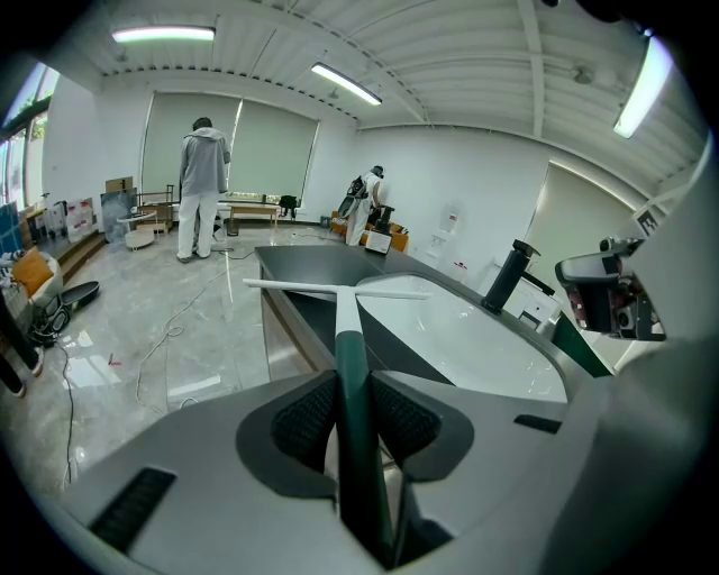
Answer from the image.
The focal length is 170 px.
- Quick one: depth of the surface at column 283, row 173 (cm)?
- 330.6 cm
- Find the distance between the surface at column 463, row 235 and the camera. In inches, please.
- 99.7 in
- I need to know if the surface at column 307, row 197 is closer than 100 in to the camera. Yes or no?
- no
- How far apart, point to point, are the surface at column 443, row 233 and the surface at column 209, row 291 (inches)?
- 122.6 in
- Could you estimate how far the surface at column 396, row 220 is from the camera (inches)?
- 133.7 in
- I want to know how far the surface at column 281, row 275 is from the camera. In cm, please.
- 25.4 cm
